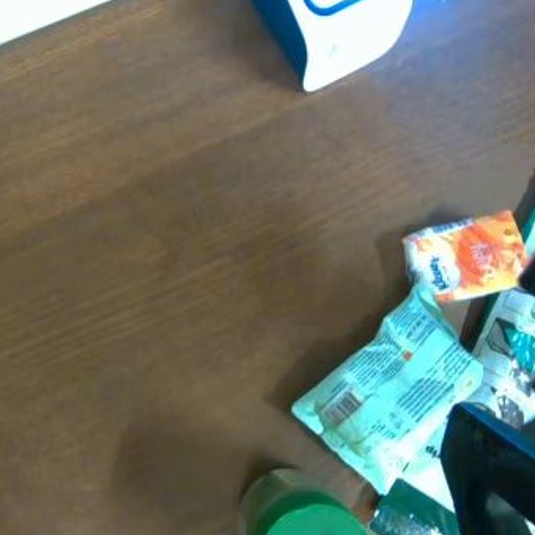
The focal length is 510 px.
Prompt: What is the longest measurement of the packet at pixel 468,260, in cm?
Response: I'd guess 8 cm.

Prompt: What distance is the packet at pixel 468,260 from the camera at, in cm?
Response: The camera is 36 cm from the packet at pixel 468,260.

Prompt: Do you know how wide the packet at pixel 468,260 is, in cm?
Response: 5 cm, roughly.

